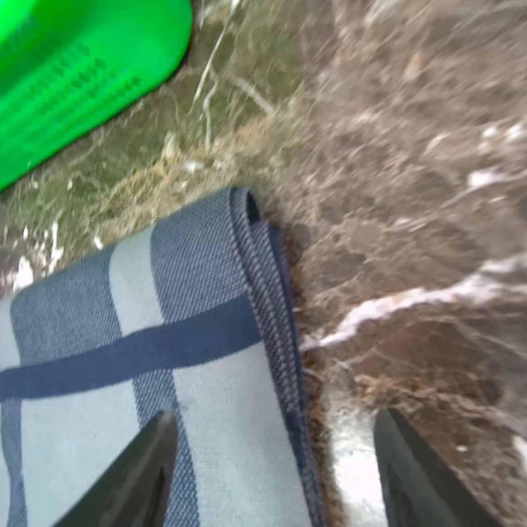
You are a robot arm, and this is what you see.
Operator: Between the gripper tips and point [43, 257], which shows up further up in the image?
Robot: Point [43, 257].
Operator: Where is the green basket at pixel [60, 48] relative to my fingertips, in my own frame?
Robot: Left: 10.6 cm, then up: 10.5 cm, then forward: 11.5 cm.
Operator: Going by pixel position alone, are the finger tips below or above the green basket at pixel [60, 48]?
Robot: Below.
